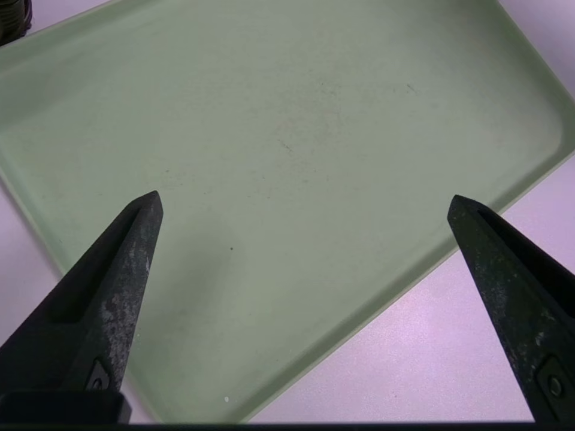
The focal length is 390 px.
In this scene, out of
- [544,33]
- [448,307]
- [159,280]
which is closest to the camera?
[159,280]

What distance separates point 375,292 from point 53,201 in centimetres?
21.1

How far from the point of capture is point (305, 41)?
0.289 meters

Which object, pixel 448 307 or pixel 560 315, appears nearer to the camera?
pixel 560 315

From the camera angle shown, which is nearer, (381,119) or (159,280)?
(159,280)

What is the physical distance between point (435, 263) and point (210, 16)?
237 millimetres

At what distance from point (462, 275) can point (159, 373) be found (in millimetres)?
211

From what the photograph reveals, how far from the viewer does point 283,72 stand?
27.9 cm

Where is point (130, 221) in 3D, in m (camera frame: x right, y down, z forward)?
(-0.043, 0.002, 0.104)

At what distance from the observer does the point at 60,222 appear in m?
0.226

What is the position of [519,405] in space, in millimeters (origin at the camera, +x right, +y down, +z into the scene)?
(157, 129, 264)

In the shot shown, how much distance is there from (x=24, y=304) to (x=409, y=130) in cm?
27.9

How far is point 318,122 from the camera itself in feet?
0.907

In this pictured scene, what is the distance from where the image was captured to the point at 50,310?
75 mm

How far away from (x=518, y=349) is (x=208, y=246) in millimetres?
184

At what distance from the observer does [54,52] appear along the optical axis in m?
0.246

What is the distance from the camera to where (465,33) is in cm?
32.3

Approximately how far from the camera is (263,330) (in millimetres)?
237

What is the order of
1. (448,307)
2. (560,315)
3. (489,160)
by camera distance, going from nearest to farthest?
(560,315) < (448,307) < (489,160)

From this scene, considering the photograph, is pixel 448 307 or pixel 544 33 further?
pixel 544 33

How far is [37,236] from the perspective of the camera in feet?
0.735

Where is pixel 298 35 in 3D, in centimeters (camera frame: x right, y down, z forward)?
(0.8, -13.4, 28.9)

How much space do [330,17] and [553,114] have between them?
200 mm
